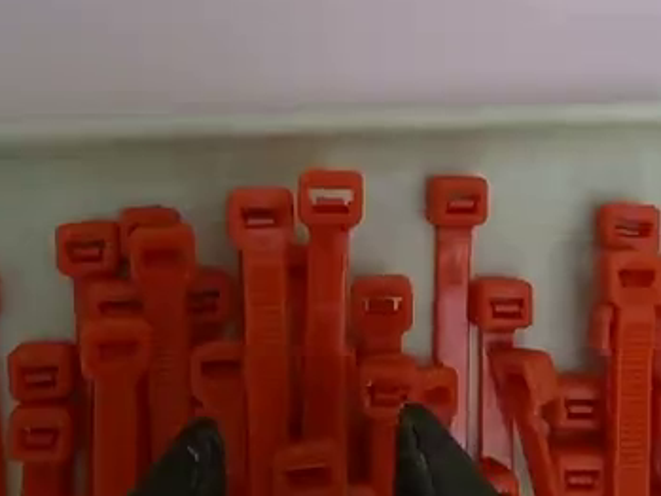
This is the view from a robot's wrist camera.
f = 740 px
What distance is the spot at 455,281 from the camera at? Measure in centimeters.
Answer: 12.4 cm
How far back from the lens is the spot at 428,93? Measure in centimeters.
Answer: 12.7 cm
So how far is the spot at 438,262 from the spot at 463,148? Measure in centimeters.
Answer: 2.0 cm
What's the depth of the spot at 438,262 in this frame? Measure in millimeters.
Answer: 124 mm
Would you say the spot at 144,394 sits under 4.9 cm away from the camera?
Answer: no
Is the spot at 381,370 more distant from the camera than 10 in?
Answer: no
